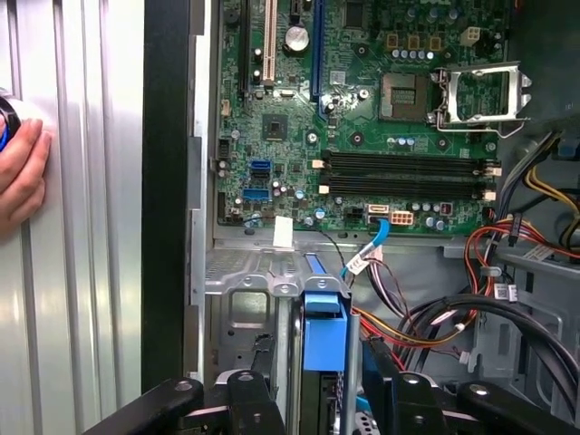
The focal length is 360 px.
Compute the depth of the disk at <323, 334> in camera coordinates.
~179 mm
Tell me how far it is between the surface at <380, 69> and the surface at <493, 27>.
~105 mm
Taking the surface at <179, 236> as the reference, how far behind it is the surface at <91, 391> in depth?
~182 mm
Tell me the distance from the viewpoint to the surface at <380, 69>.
~309 mm
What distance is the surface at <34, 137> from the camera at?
~309 mm
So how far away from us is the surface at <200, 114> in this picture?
~160 mm
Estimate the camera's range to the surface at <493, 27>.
~307 mm
